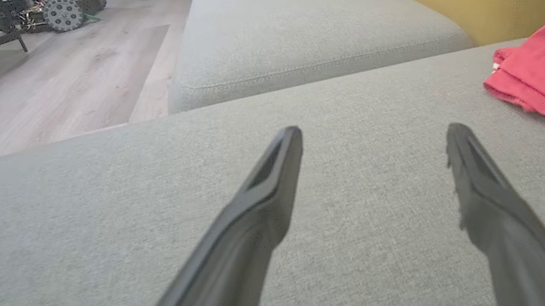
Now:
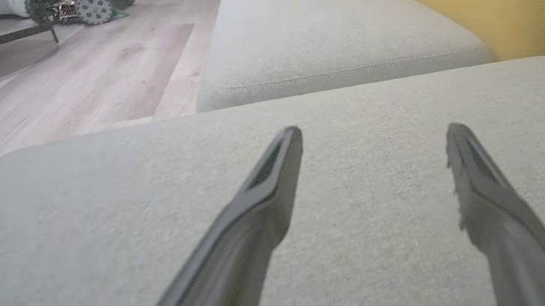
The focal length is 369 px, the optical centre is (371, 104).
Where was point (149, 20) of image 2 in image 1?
[121, 24]
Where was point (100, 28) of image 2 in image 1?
[71, 34]
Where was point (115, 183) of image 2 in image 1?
[71, 195]
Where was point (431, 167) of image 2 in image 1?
[409, 159]
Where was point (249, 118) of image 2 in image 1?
[217, 118]
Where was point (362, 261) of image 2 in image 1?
[337, 265]
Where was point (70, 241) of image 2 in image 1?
[20, 261]
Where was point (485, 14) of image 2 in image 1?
[462, 0]
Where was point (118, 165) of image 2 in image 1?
[75, 176]
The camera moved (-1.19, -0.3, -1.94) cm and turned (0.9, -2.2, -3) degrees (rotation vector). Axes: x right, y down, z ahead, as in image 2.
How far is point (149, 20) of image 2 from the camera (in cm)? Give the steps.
Same point in image 1: (121, 24)
Lens distortion: small
Corrected for the turn = (121, 24) rotated by (-0.9, 2.2, 3) degrees = (146, 20)
Disparity in x = 146 - 149 = -3 px, too small to triangulate
Depth ≈ 238.3 cm
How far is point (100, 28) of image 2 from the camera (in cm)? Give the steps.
Same point in image 1: (71, 34)
Lens distortion: too large to triangulate
Depth ≈ 228.8 cm
